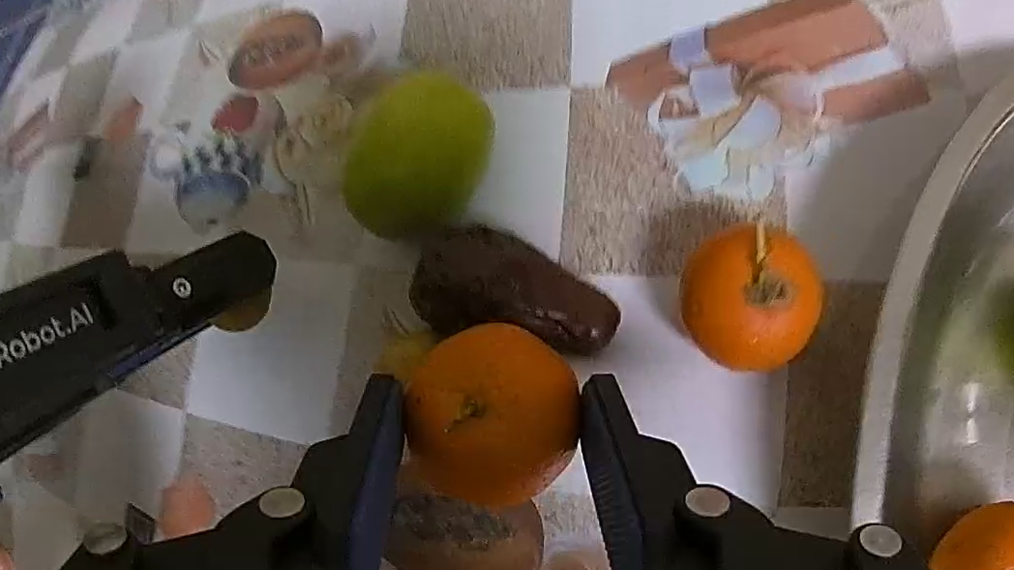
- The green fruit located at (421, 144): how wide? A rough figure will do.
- ~4 centimetres
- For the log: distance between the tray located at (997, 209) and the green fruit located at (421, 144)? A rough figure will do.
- ~17 centimetres
